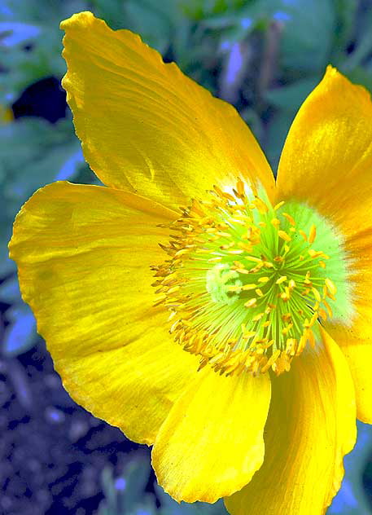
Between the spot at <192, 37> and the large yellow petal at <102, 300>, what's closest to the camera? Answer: Closer: the large yellow petal at <102, 300>
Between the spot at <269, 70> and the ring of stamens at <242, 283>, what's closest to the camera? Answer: Closer: the ring of stamens at <242, 283>
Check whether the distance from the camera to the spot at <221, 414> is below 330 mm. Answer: Yes.
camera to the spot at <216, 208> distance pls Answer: That's 14.4 cm.
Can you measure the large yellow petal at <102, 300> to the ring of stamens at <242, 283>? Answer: Roughly 2.1 cm in a straight line.
